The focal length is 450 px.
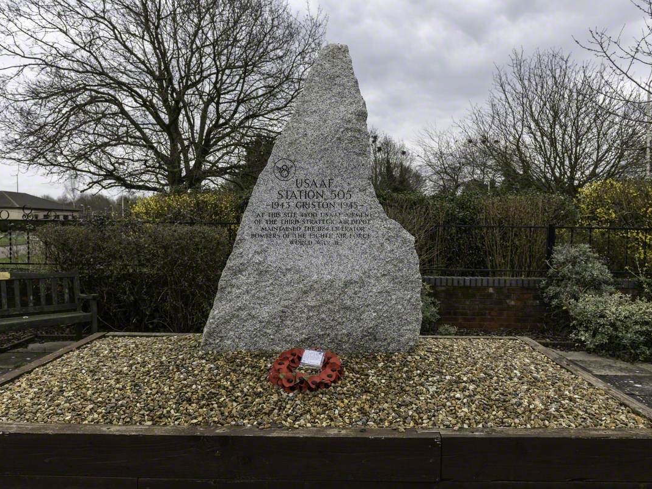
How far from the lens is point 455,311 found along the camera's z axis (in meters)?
6.55

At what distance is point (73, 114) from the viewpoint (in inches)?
485

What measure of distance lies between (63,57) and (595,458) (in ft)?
46.8

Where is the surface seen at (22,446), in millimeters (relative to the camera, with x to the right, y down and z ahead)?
(-1763, 1175, 2616)

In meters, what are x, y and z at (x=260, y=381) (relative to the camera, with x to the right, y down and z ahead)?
(-0.48, 1.01, 3.33)

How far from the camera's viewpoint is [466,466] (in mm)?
2574

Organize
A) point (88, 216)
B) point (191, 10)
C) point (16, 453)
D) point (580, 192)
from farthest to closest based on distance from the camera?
point (191, 10), point (580, 192), point (88, 216), point (16, 453)

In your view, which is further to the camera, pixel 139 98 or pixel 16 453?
pixel 139 98

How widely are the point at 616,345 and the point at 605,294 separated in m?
0.84

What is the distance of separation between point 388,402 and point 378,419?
0.79ft

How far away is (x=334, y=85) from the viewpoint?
3953 mm

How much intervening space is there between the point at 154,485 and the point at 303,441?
89cm

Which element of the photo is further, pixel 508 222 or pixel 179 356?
pixel 508 222

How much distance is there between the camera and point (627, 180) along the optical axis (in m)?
7.92

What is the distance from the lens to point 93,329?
17.6 feet

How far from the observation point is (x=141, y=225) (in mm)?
6127

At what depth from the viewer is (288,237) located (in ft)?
12.8

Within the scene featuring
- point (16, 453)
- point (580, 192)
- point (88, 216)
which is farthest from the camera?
point (580, 192)

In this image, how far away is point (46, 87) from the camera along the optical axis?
39.4 feet

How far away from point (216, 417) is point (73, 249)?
3.77 meters

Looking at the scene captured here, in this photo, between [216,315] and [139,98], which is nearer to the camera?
[216,315]

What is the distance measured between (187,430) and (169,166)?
11.8m

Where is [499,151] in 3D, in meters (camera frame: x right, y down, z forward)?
(5.63, -3.02, 14.58)
